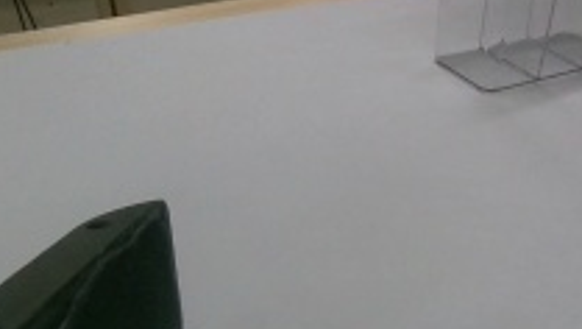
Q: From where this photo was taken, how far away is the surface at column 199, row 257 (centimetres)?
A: Roughly 24.0cm from the viewpoint.
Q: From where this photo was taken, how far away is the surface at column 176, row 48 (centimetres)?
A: Roughly 41.1cm from the viewpoint.
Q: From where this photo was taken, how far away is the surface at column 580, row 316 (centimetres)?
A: Roughly 20.3cm from the viewpoint.
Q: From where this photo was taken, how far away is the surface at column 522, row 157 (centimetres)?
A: Roughly 29.3cm from the viewpoint.
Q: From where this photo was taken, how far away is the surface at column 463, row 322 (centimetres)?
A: Roughly 20.4cm from the viewpoint.
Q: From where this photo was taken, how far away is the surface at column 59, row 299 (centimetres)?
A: Roughly 7.0cm from the viewpoint.
